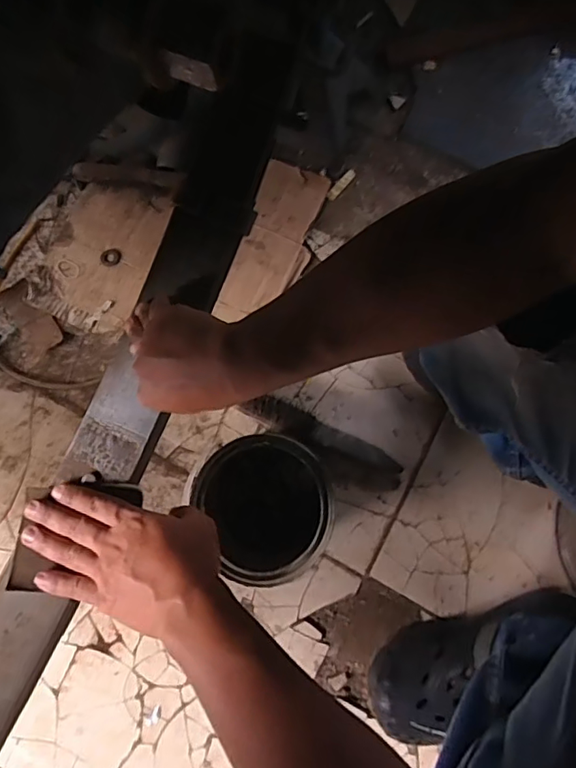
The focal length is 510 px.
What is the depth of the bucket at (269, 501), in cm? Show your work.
Edge pixels: (262, 432), (262, 588)
True span ≈ 18.3 cm
Span in pixels = 588 - 432 = 156 px
Distance from the camera = focal length * true span / span in pixels = 510 * 18.3 / 156 = 59.8 cm
